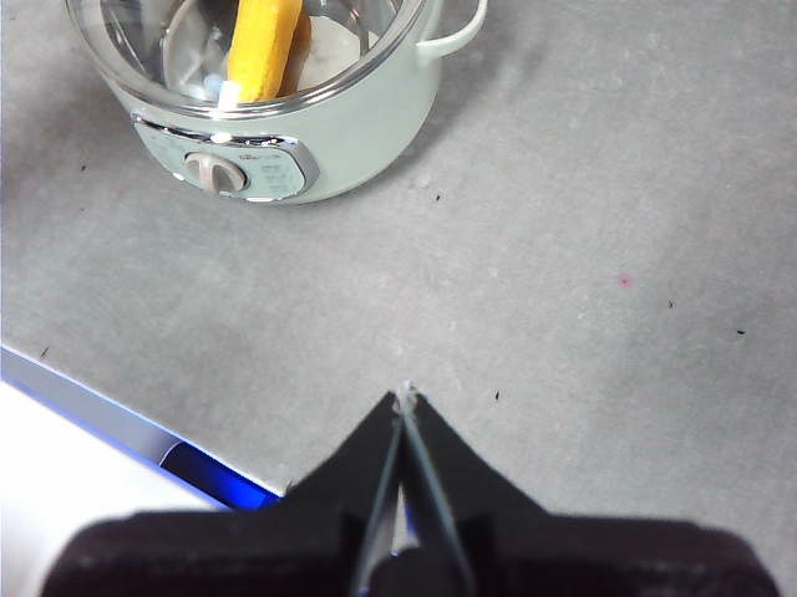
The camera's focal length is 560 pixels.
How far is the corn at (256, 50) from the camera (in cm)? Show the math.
Real size ≈ 4.0 cm
Opposite edges: (231, 45), (288, 57)
Size in pixels = √((288 - 231)² + (57 - 45)²) = 58 px
Depth = focal length · real size / size in pixels = 560 · 4.0 / 58 = 38.6 cm
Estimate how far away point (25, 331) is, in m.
0.440
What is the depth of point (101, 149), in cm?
48.3
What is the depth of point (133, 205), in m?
0.468
